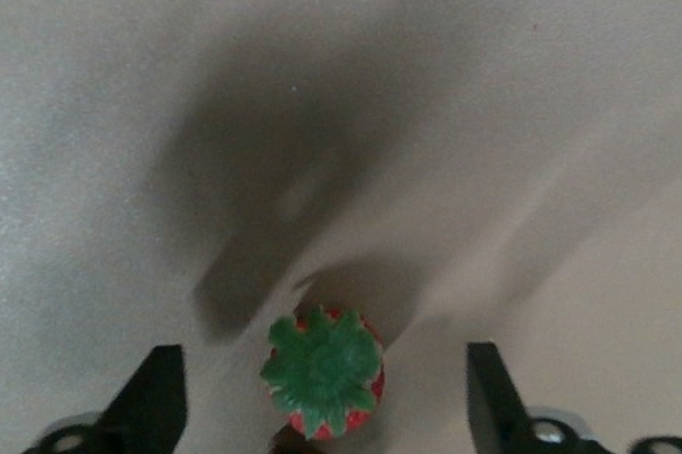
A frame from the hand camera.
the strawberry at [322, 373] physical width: 29 mm
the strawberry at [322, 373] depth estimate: 145 mm
